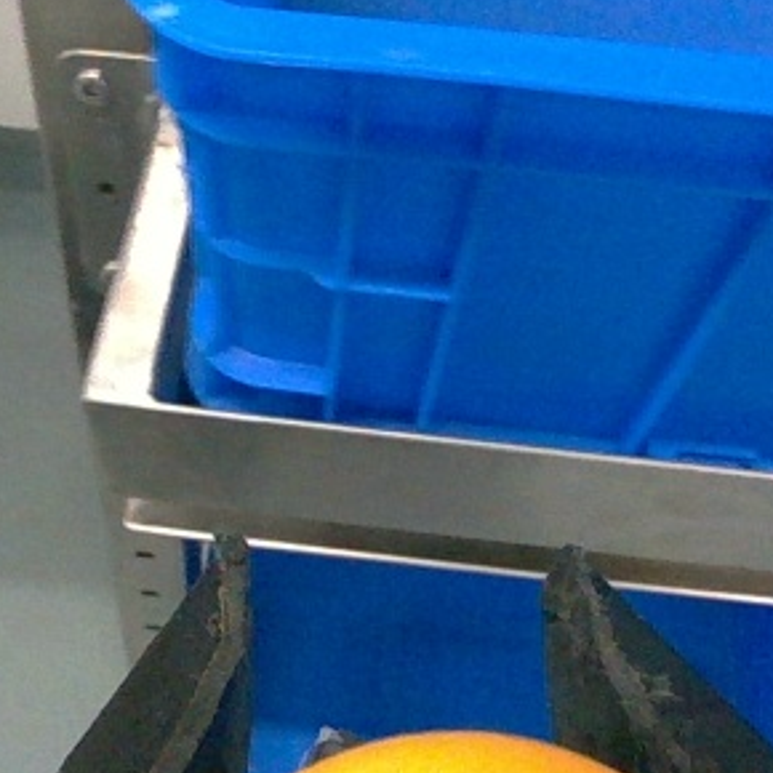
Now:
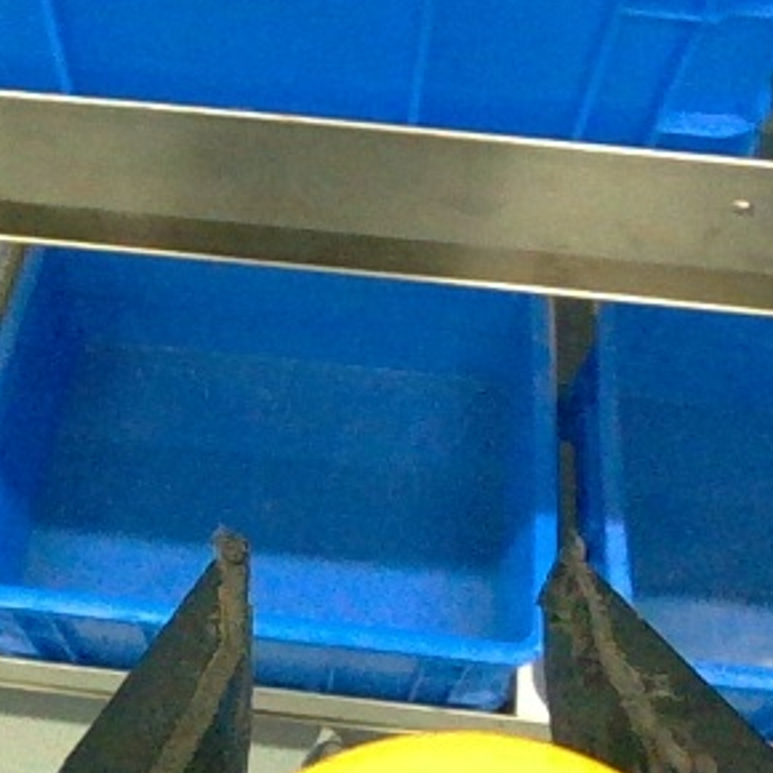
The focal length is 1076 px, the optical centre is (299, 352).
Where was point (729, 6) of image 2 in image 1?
out of view
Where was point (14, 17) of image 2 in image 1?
[611, 375]
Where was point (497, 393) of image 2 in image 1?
hidden
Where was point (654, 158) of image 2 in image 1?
out of view
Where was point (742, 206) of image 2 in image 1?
out of view
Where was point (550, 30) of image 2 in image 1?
out of view
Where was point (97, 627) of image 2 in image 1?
out of view
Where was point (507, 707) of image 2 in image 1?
out of view
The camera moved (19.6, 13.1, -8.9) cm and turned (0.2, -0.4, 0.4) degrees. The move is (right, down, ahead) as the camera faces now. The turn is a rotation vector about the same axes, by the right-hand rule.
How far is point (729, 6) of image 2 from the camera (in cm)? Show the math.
Same point in image 1: out of view, so can't triangulate
Depth ~ 36.2 cm
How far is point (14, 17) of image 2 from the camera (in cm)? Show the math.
Same point in image 1: (611, 375)
Lens distortion: small
Corrected for the turn = (611, 375) rotated by (-0.2, 0.4, -0.4) degrees = (619, 377)
Disparity in x = 619 - 14 = 605 px
Pixels from centre = 619 - 299 = 320 px
Depth = (focal length * move right - pixels from centre * move ahead) / disparity = (1076 * 19.6 - 320 * (-8.9)) / 605 = (21089.6 - (-2848)) / 605 = 23937.6 / 605 = 39.6 cm
